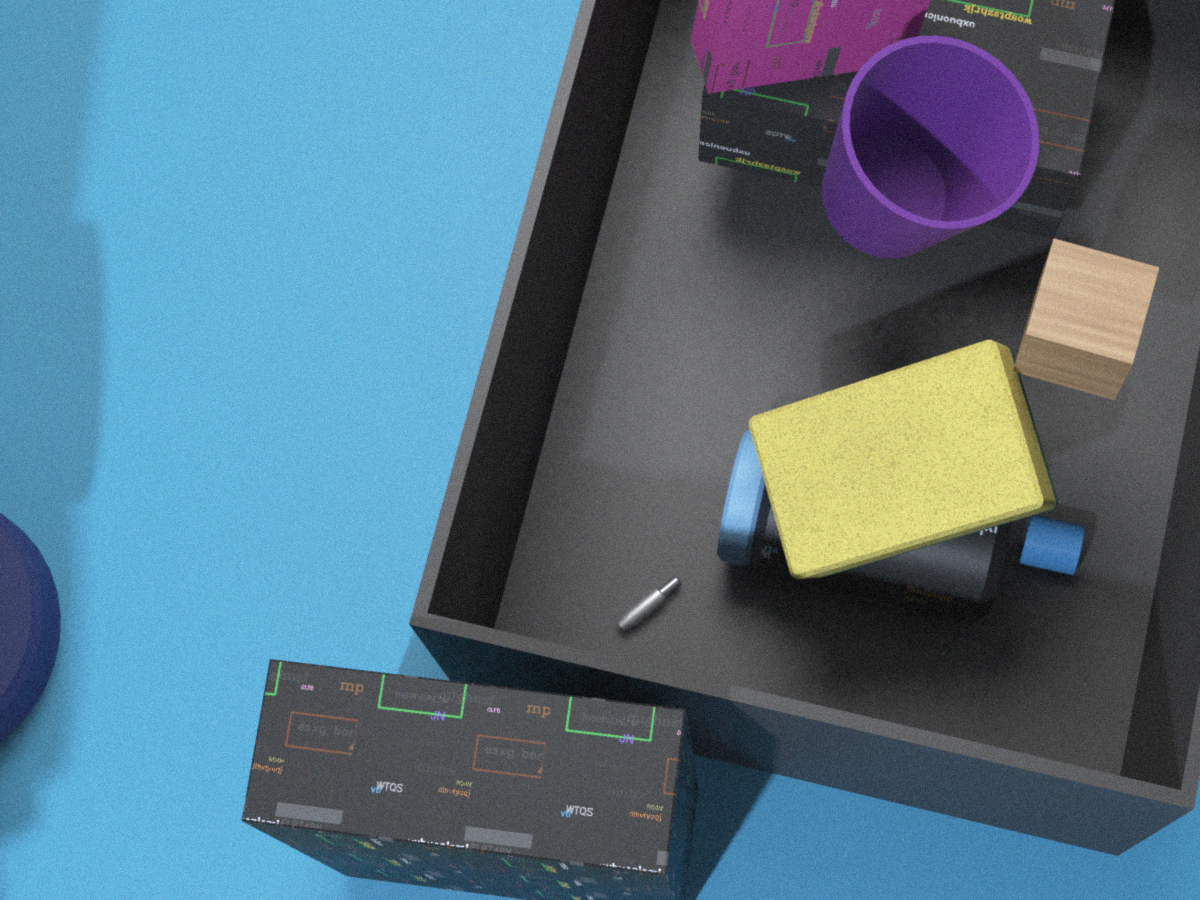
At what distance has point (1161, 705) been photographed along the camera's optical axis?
2.919 ft

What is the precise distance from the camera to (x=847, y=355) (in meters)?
1.028

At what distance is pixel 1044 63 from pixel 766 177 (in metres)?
0.156

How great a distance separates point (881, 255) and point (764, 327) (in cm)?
11.9

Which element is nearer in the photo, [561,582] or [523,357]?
[523,357]

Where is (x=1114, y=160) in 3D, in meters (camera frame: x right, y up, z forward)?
(0.248, 0.139, 1.047)

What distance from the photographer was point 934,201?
936 millimetres

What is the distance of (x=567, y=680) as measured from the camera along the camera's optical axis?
86.9 cm

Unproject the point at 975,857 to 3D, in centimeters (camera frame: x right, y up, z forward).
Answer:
(16.6, -18.0, 96.2)

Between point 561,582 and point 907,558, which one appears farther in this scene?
point 561,582

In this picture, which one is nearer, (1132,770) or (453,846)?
(453,846)

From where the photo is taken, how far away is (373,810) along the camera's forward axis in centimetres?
76.9

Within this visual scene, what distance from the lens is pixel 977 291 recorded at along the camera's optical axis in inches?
40.65

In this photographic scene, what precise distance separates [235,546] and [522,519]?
13.6 cm

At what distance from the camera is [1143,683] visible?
0.956 m

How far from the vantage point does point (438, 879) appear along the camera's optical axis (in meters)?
0.919

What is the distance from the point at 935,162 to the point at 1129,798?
0.290m
